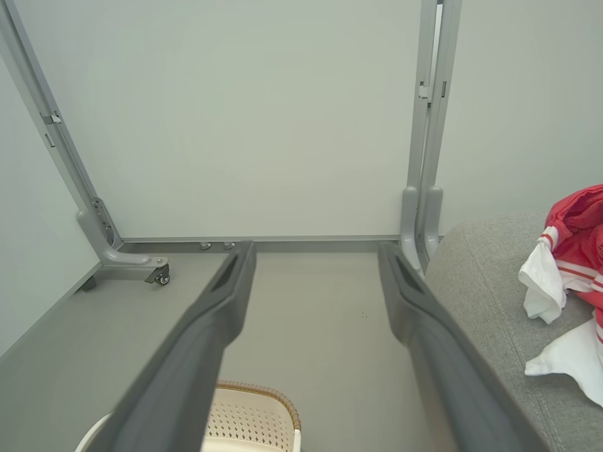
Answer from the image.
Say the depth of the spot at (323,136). About 793 mm.
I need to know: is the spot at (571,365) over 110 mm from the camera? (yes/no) Yes.
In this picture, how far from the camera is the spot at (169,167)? About 893 mm.
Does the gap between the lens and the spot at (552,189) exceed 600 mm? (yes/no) Yes.
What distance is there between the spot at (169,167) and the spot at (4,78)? About 397 mm.
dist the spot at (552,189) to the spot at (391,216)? About 413 mm.
